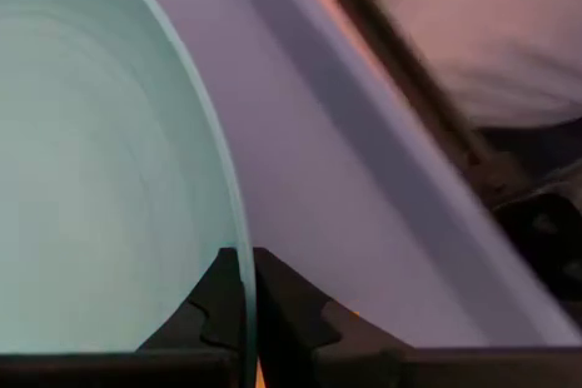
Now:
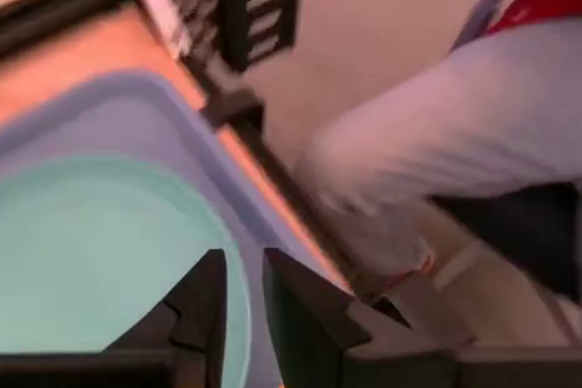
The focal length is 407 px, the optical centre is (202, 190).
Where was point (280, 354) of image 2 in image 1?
on the gripper
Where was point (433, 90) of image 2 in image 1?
out of view
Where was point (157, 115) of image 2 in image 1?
out of view
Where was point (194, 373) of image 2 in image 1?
on the gripper
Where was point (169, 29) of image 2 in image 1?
out of view
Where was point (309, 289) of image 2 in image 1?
on the gripper
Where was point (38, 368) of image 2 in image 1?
on the gripper
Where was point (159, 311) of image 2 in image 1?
on the gripper
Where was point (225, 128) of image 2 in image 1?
out of view
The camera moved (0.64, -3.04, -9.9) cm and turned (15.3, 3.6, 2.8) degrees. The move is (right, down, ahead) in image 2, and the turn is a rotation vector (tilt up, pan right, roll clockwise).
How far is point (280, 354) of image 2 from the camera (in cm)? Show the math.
Same point in image 1: it moves with the camera, so can't triangulate
Estimated depth ≈ 8.8 cm
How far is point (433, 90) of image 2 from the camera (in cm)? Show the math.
Same point in image 1: out of view, so can't triangulate
Estimated depth ≈ 55.5 cm
